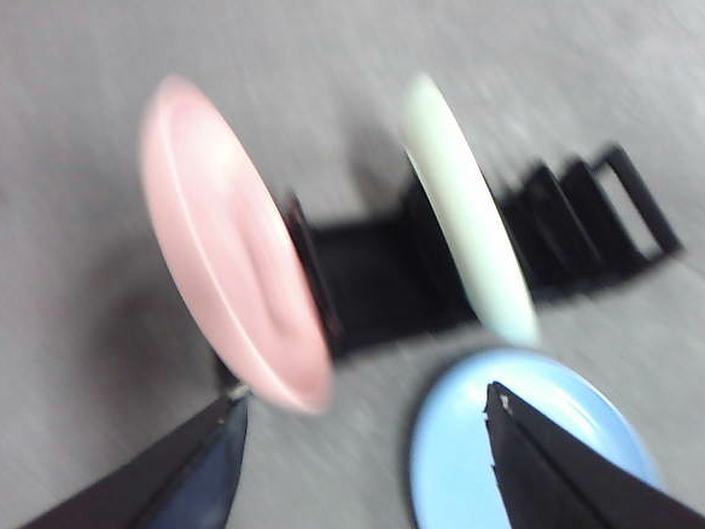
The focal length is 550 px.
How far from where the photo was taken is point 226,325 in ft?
0.831

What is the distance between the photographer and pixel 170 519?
0.085 metres

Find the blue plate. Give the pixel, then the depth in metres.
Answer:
[455,464], 0.408 metres

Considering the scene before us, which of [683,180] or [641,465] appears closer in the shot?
[641,465]

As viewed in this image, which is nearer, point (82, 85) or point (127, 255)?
point (127, 255)

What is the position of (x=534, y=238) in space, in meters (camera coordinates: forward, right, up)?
(0.506, 0.169, 0.024)

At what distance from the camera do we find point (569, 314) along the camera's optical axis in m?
0.508

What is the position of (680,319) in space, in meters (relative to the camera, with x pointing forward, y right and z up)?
(0.541, 0.328, -0.055)

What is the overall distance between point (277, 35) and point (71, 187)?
266 millimetres

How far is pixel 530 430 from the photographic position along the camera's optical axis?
96mm

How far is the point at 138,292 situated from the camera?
16.11 inches

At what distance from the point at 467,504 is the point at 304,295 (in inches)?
7.63

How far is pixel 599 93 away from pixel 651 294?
0.277 m

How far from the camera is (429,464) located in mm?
401

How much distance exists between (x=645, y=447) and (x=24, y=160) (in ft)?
1.824

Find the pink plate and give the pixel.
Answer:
[233, 238]

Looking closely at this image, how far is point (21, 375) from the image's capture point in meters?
0.362

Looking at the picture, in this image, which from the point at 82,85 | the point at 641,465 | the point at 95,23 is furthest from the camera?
the point at 95,23

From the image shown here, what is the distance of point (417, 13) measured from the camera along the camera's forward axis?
2.146 feet
